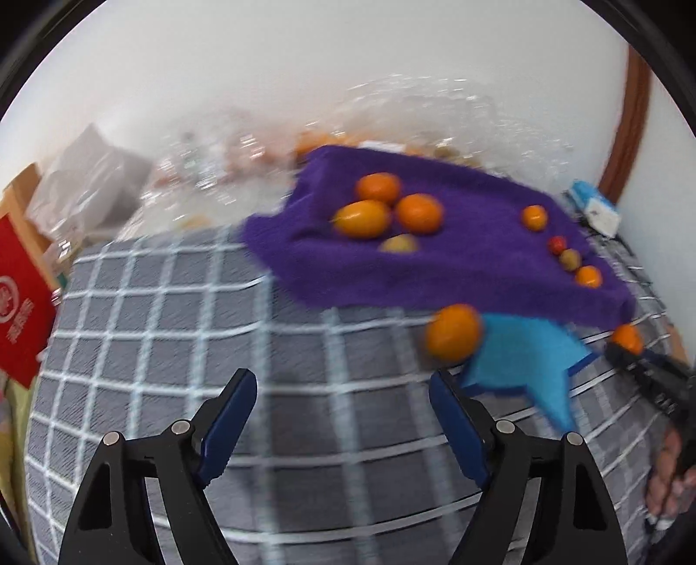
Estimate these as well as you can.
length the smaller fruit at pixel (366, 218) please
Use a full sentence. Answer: In real life, the smaller fruit at pixel (366, 218) is about 4.6 centimeters long.
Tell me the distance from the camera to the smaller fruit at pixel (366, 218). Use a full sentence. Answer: The z-distance from the camera to the smaller fruit at pixel (366, 218) is 19.9 centimeters.
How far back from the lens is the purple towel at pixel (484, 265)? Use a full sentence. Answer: The purple towel at pixel (484, 265) sits 15.7 centimeters from the camera.
